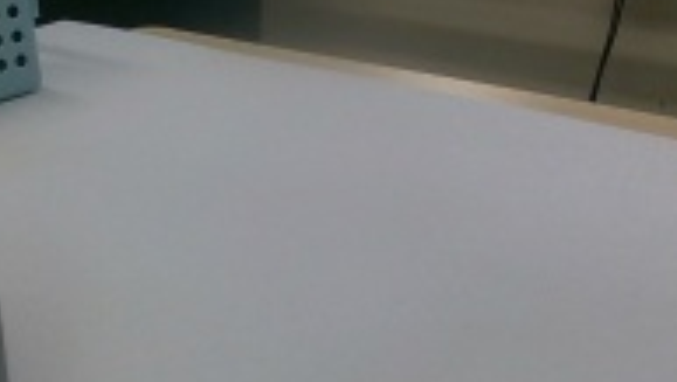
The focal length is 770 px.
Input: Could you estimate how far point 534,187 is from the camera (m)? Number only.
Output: 0.373
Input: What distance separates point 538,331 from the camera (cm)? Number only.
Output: 26.2
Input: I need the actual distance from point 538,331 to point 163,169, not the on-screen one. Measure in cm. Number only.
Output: 21.2
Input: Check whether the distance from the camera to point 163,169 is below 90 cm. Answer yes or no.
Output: Yes
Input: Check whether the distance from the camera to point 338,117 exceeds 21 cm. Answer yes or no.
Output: Yes
